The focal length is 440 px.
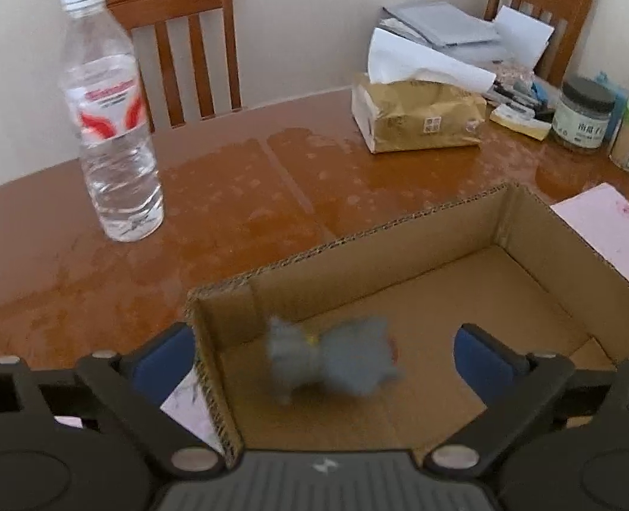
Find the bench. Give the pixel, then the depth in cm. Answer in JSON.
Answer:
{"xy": [223, 193], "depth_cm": 41.5}

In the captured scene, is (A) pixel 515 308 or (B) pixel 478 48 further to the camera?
(B) pixel 478 48

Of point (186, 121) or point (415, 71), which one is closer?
point (415, 71)

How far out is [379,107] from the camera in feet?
1.396

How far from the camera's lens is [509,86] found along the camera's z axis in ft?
1.828

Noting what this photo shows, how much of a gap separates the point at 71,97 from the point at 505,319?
0.349 metres

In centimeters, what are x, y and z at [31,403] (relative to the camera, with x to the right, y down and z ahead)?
(-5.7, 3.1, 7.2)

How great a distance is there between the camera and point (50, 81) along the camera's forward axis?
0.897 meters

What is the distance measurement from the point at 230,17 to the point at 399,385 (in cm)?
99.2

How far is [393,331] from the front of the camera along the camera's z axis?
29.2 centimetres

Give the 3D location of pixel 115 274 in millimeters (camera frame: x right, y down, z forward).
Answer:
(-166, 18, 345)

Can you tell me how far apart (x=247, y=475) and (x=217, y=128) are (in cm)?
48.6

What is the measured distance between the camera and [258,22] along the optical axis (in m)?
1.059

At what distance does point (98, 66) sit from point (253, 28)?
0.931m

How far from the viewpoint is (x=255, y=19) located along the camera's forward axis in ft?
3.449

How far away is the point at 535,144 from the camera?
0.479 metres

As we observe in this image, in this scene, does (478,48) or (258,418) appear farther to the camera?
(478,48)

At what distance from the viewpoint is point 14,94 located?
0.867m
